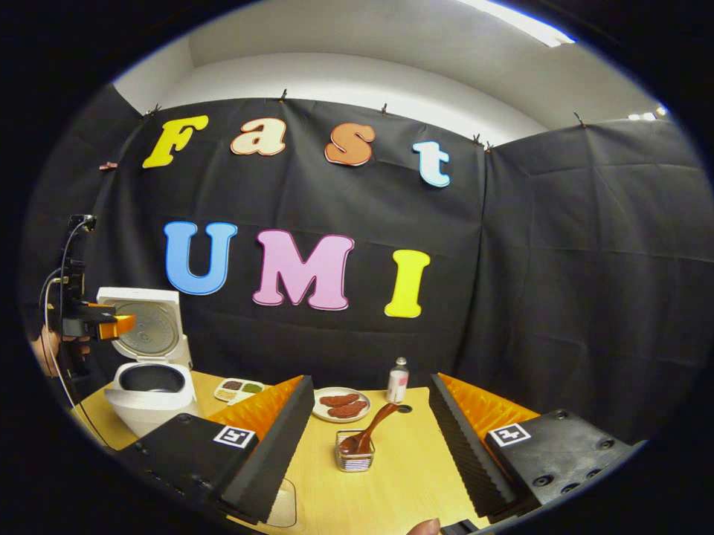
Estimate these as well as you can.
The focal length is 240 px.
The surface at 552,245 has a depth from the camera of 70.7 cm.
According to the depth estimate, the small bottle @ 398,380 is 65.3 cm from the camera.
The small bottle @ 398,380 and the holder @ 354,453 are 34.8 cm apart.
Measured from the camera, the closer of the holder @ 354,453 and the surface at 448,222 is the holder @ 354,453.
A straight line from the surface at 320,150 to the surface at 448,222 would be 67.6 cm long.
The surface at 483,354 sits 86.4 cm from the camera.
